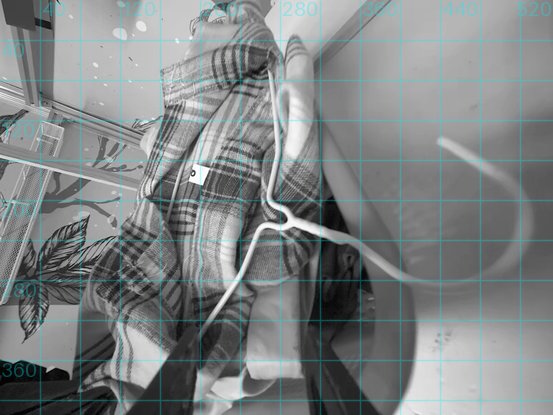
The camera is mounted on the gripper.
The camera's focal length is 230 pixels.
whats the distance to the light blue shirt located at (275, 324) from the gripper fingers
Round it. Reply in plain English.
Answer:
0.06 metres from the fingertips.
